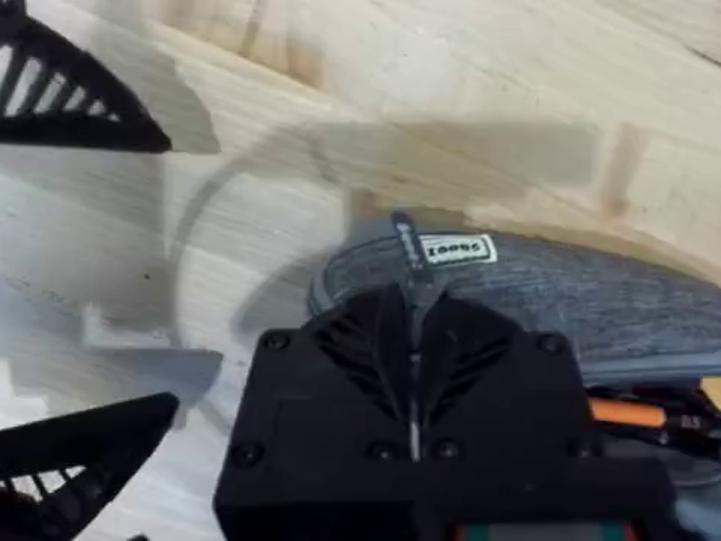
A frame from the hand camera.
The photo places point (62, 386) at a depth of 0.282m.
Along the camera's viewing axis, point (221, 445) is 0.287m out.
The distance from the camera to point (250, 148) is 0.264m.
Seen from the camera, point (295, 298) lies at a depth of 0.275m.
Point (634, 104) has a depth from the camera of 0.261m.
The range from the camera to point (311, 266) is 0.273m.
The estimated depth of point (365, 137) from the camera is 0.263m.
